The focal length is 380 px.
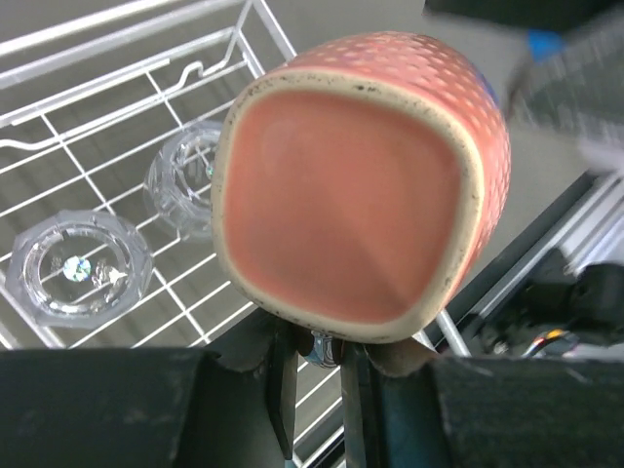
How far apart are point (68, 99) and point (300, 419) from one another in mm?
354

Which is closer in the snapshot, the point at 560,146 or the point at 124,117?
the point at 124,117

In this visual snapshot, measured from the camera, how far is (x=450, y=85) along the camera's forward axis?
0.243ft

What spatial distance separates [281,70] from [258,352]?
2.09 inches

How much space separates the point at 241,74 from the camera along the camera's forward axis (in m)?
0.389

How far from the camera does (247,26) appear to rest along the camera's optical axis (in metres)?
0.397

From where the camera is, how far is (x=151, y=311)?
0.334m

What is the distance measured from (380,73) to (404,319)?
0.046m

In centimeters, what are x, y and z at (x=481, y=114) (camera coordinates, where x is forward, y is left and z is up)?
(7.4, -3.2, 2.4)

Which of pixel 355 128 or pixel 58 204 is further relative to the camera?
pixel 58 204

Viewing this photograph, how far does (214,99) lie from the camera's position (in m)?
0.375

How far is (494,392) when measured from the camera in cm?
3.2

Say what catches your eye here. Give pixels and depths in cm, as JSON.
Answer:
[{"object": "salmon-pink mug", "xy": [361, 190], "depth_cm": 6.7}]

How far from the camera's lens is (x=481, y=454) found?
2.9cm

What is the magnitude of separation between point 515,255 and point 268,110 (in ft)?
1.766

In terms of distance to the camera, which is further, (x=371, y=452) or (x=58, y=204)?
(x=58, y=204)

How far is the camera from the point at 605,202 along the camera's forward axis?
606 millimetres

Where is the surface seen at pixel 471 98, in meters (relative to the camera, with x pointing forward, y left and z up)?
(0.076, -0.031, 0.027)
